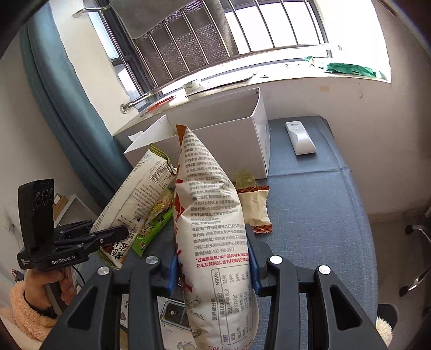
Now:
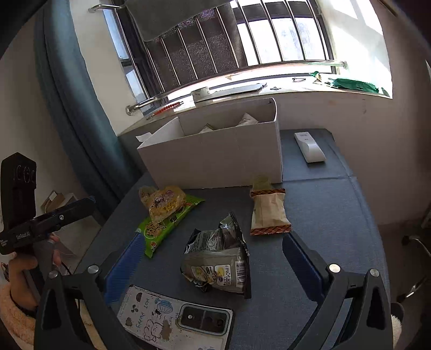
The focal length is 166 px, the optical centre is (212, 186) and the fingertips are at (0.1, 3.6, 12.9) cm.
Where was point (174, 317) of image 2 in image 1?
[159, 313]
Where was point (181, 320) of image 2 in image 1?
[164, 315]
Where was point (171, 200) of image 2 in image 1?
[158, 201]
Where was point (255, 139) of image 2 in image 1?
[234, 135]
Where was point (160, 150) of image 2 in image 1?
[146, 151]
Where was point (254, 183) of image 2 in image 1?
[237, 180]
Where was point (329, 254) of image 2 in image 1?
[313, 256]
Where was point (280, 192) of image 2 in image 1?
[263, 190]
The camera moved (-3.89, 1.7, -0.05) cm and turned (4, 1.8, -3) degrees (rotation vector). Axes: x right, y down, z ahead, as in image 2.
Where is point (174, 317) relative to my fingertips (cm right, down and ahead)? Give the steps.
Same point in image 1: (159, 313)
Lens distortion: too large to triangulate
Depth ~ 15.1 cm
Right of the camera ~ -4.6 cm
Down from the camera ~ 15.9 cm
Offset = (right, down, depth) - fingertips = (-4.6, 15.9, 15.1) - (0.1, 3.6, 12.9) = (-4.7, 12.3, 2.2) cm
Is that point where the fingertips would close? no
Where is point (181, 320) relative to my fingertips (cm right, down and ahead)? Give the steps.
Same point in image 1: (164, 315)
Lens distortion: too large to triangulate
Depth ~ 14.7 cm
Right of the camera ~ -3.7 cm
Down from the camera ~ 16.0 cm
Offset = (right, down, depth) - fingertips = (-3.7, 16.0, 14.7) - (0.1, 3.6, 12.9) = (-3.8, 12.4, 1.8) cm
Is that point where the fingertips would close? no
